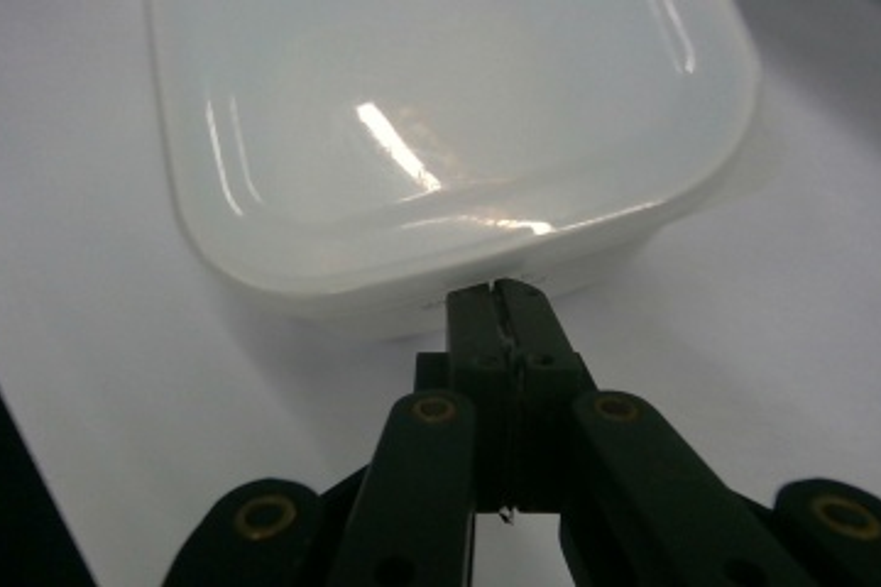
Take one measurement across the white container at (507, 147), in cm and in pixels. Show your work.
Actual size ≈ 17.1 cm
Opposite edges: (172, 167), (723, 167)
Size in the image = 723 - 172 = 551 px
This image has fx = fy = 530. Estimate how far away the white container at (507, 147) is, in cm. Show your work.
Distance = focal length × actual size / size in the image = 530 × 17.1 / 551 = 16.4 cm
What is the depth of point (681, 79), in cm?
16.5
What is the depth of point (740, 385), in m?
0.142
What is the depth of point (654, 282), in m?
0.151
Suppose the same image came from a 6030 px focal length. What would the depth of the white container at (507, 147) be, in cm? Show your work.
Distance = focal length × actual size / size in the image = 6030 × 17.1 / 551 = 187.1 cm
